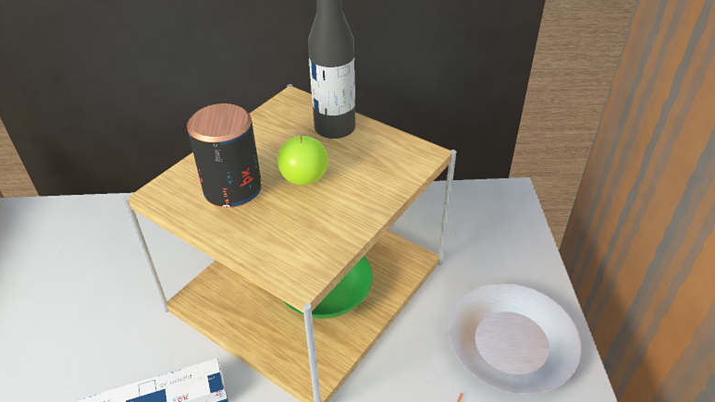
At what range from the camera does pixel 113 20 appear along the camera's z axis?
1039 millimetres

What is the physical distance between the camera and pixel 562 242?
1284 mm

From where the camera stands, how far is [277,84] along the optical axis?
1.140 metres

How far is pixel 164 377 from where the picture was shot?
799 mm

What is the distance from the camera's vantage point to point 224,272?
0.962m

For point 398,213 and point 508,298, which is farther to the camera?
point 508,298

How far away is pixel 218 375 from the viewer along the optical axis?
79.9cm

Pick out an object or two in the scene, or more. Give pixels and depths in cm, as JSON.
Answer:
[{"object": "bottle", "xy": [331, 59], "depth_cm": 76.9}, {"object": "box", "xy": [159, 397], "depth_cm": 77.8}, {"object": "can", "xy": [225, 154], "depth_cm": 69.4}, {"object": "plate", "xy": [514, 338], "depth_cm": 87.9}]

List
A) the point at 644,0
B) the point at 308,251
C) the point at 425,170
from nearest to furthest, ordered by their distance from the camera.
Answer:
1. the point at 308,251
2. the point at 425,170
3. the point at 644,0

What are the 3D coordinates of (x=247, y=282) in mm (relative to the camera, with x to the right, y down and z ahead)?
(-171, 126, 946)

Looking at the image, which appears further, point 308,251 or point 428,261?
point 428,261

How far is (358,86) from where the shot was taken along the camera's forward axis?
115.0cm

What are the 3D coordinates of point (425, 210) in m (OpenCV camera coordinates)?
(0.121, 0.017, 1.082)

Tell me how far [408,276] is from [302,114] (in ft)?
0.983

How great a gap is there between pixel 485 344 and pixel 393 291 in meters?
0.156

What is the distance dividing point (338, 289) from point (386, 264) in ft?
0.301

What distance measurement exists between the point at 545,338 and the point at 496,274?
0.442 ft

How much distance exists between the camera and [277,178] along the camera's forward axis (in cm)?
79.4
